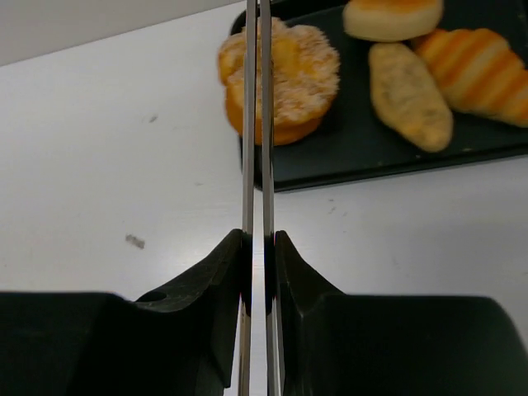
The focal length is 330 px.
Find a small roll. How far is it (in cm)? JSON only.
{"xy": [392, 16], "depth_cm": 32.7}
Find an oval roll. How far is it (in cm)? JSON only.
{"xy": [410, 98], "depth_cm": 32.6}
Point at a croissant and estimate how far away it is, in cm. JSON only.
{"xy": [474, 69], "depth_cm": 30.9}
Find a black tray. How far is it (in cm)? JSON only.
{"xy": [363, 140], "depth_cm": 36.9}
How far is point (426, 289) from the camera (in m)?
0.332
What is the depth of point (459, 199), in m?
0.337
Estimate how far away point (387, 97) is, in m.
0.335
